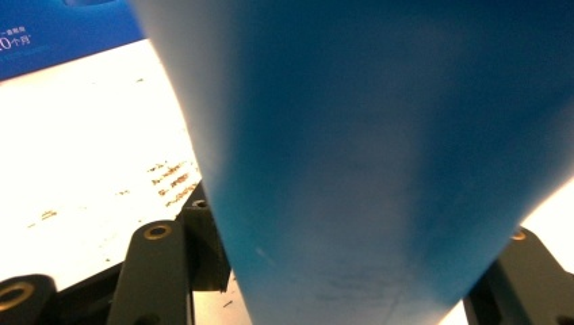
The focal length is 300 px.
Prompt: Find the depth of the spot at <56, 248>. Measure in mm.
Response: Maybe 164 millimetres.

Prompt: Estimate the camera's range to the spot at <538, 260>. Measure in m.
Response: Approximately 0.064 metres.

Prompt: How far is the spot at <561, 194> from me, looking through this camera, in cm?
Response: Roughly 18.4 centimetres.

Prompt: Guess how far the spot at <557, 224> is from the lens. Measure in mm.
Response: Maybe 171 millimetres.

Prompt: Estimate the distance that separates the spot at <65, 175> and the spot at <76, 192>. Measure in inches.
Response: roughly 0.8 inches

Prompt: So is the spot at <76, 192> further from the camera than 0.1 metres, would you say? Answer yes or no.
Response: yes

